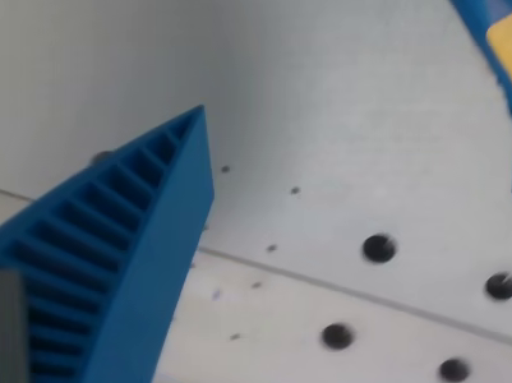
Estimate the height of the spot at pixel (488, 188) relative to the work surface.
About 0 mm.
